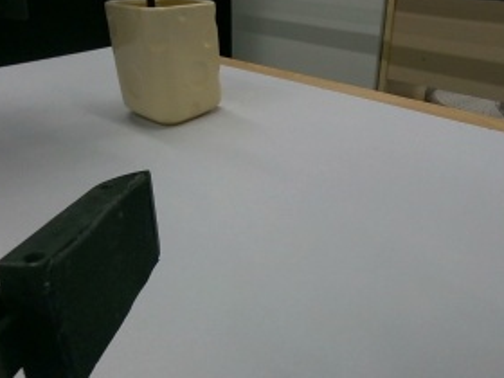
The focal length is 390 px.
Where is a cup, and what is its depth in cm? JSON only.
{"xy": [164, 54], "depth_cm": 34.5}
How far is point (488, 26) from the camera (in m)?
1.28
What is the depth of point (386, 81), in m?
1.58
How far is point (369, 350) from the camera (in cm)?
17.5
